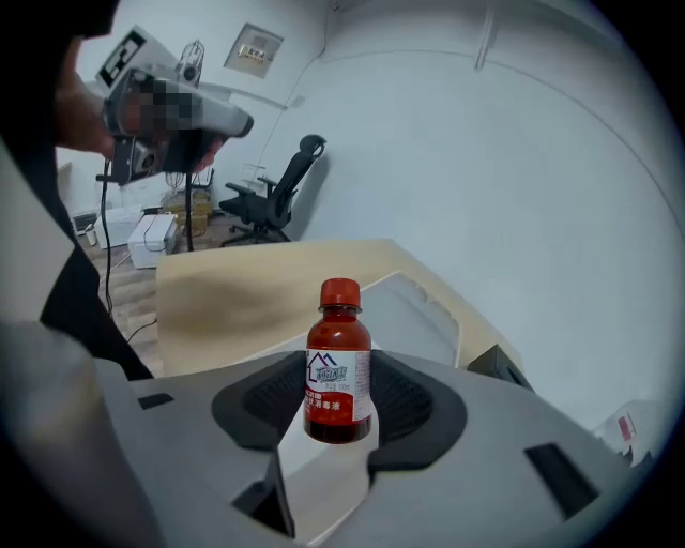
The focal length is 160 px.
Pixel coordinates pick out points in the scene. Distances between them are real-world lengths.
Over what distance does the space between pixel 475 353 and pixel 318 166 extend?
1.67 m

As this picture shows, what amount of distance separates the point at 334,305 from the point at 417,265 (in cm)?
80.2

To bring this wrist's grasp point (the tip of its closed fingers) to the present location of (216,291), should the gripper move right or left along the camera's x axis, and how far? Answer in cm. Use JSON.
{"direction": "left", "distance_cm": 20.7}

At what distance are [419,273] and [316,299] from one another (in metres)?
0.56

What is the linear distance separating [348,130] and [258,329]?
147.5 centimetres

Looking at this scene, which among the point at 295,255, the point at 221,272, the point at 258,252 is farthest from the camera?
the point at 295,255

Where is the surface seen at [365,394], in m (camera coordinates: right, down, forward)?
(0.015, 0.078, 0.086)

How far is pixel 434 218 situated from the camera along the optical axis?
0.81 metres

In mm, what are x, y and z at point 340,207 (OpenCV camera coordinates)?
(-6, -509, 1241)

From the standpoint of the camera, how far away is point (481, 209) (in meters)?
0.64

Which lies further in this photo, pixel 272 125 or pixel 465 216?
pixel 272 125

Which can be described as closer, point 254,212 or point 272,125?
point 254,212

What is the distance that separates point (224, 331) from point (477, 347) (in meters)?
0.70

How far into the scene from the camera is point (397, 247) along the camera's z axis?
87.6 cm

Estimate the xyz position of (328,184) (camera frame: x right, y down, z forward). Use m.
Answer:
(-0.116, -0.741, 1.290)

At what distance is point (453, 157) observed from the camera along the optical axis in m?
0.67

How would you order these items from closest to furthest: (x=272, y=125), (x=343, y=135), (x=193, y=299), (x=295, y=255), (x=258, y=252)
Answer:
(x=193, y=299), (x=258, y=252), (x=295, y=255), (x=343, y=135), (x=272, y=125)

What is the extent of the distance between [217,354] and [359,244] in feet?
1.94

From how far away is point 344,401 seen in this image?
0.259ft

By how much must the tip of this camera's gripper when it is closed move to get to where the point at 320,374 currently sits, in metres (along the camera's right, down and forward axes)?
(-0.005, 0.008, -0.021)

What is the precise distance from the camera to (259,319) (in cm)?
23.8

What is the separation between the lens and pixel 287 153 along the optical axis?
59.12 inches

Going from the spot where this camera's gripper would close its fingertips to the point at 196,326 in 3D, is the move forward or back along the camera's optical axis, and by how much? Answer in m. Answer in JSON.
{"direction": "forward", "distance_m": 0.071}

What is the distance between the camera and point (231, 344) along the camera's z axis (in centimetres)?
18.8

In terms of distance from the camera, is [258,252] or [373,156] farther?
[373,156]

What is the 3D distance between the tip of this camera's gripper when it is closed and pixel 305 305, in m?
0.21

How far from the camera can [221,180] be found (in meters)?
1.48
